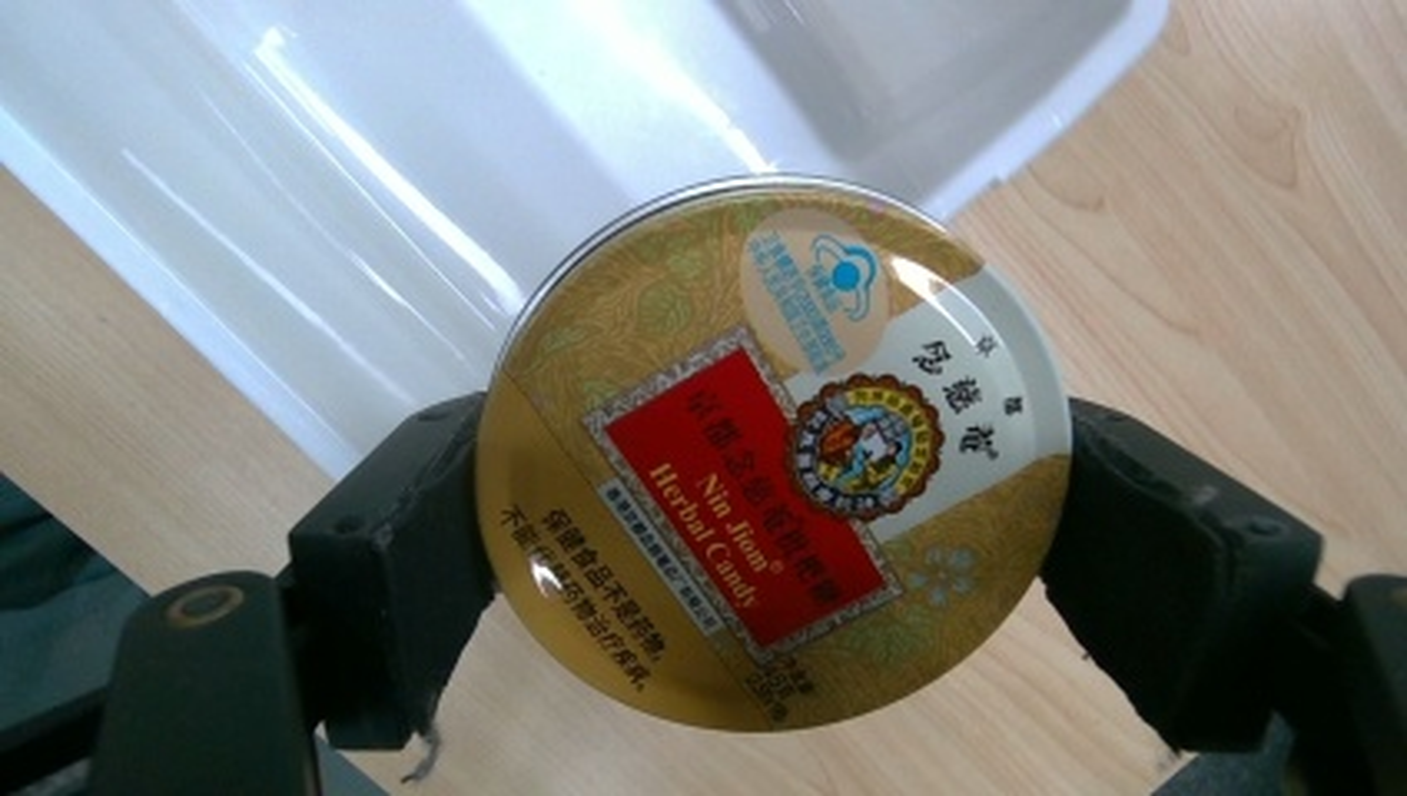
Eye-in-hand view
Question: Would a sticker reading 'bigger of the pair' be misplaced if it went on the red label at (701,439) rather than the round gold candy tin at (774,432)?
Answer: yes

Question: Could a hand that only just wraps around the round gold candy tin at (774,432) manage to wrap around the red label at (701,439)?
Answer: yes

